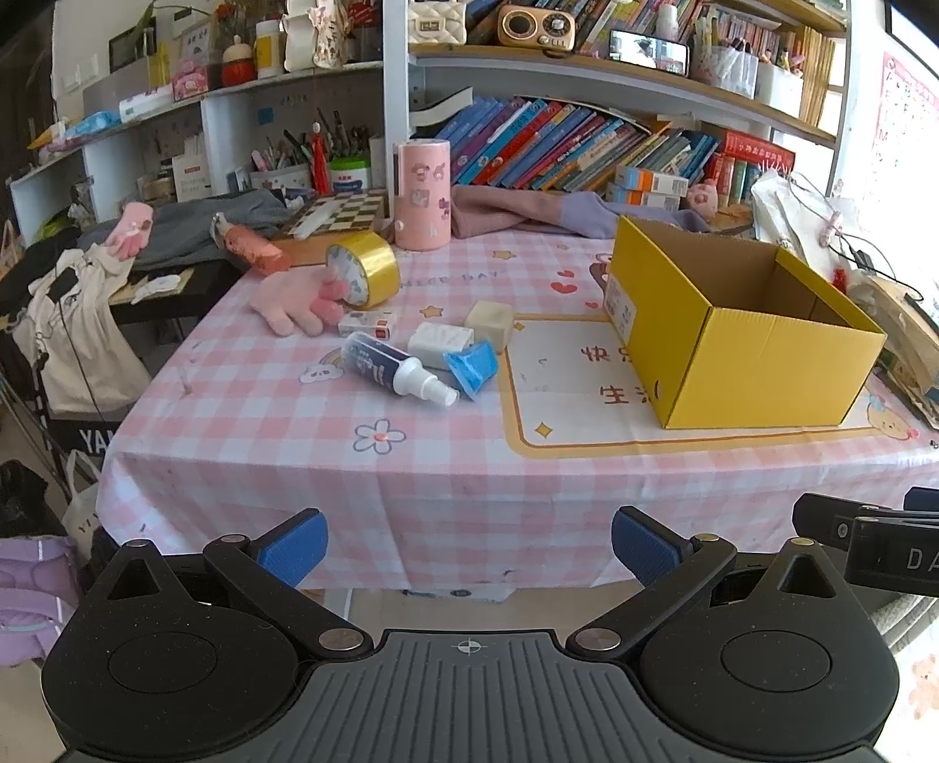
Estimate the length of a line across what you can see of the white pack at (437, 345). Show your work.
Physical size ≈ 5.0 cm
Edges: (408, 340), (462, 350)
Size in the image = √((462 − 408)² + (350 − 340)²) = 55 px
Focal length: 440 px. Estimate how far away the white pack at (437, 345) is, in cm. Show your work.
Distance = focal length × physical size / size in the image = 440 × 5.0 / 55 = 40.0 cm
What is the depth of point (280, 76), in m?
0.59
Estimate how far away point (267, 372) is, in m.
0.39
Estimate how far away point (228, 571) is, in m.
0.07
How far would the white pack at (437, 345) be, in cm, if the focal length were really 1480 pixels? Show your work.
Distance = focal length × physical size / size in the image = 1480 × 5.0 / 55 = 134.5 cm
